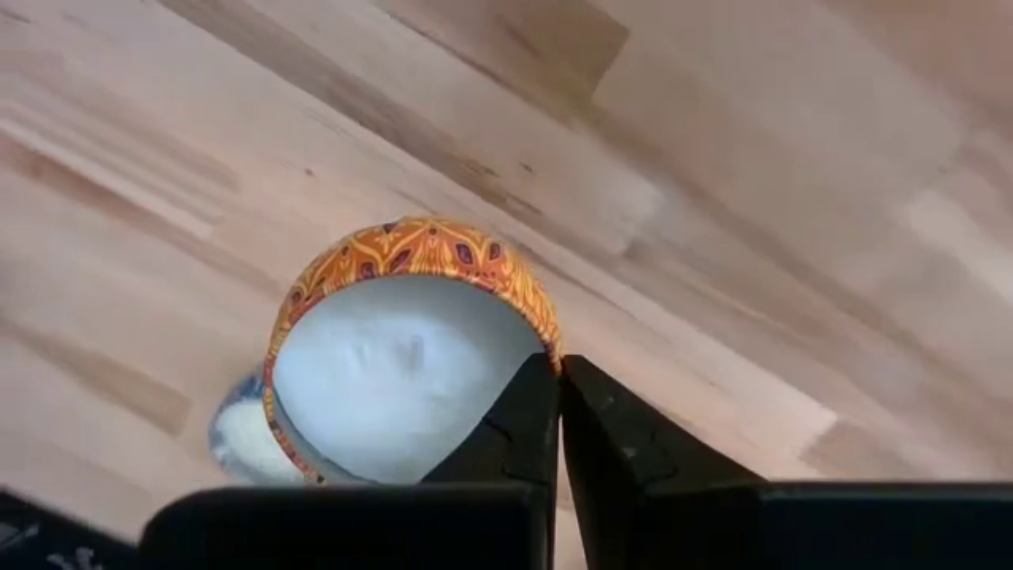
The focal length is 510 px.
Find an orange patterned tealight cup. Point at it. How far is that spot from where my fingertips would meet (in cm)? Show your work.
Where the fingertips would meet: at (565, 373), depth ≈ 10.9 cm
Orange patterned tealight cup: at (417, 315), depth ≈ 10.3 cm
Ahead = object depth - fingertip depth = 10.3 - 10.9 = -0.6 cm
Right of the fingertips ≈ -3.0 cm
Down from the fingertips ≈ -1.3 cm
Distance = √(ahead² + right² + down²) = √((-0.6)² + (-3.0)² + (-1.3)²) = 3.3 cm
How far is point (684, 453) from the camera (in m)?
0.063
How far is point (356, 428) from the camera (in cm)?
10.8
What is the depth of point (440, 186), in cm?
22.3
